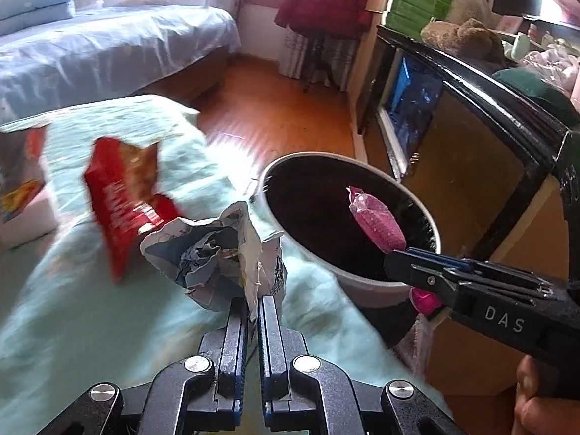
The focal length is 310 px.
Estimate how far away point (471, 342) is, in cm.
36.1
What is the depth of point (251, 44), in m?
2.264
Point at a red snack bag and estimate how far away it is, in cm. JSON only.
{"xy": [121, 171], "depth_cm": 15.9}
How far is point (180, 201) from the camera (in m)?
0.218
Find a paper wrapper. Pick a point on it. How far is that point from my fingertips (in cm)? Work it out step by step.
Where the fingertips would meet: at (248, 308), depth ≈ 13.1 cm
Paper wrapper: at (220, 261), depth ≈ 12.1 cm
Ahead = object depth - fingertip depth = 12.1 - 13.1 = -1.0 cm
Right of the fingertips ≈ -1.1 cm
Down from the fingertips ≈ -2.2 cm
Straight-line distance = sqrt(ahead^2 + right^2 + down^2) = sqrt((-1.0)^2 + (-1.1)^2 + (-2.2)^2) = 2.7 cm
